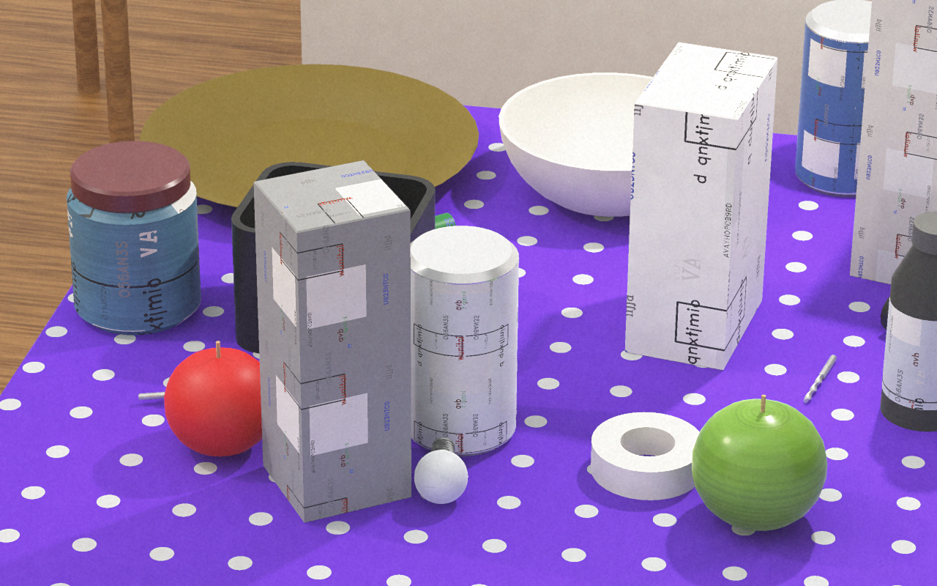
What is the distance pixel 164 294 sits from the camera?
70.72 inches

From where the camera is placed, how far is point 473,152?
6.509ft

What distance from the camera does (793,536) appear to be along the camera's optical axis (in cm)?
161.9

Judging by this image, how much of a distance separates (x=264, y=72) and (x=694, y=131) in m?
0.487

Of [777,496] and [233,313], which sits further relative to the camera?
[233,313]

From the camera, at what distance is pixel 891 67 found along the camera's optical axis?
180.3cm

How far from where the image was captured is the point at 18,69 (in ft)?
11.890

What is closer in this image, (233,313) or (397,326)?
(397,326)

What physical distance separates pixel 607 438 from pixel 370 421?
0.148 meters

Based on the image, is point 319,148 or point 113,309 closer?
point 113,309

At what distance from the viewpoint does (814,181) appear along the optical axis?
1.982 metres

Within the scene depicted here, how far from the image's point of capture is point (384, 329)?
1.589 meters

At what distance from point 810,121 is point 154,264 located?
475 millimetres

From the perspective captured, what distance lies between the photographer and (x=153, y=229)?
1.772m

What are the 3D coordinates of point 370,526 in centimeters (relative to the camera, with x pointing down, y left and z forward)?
(13.1, 5.5, 162.5)

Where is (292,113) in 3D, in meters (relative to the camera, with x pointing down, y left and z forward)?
(-0.129, 0.127, 2.078)

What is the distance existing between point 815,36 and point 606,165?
0.176 metres
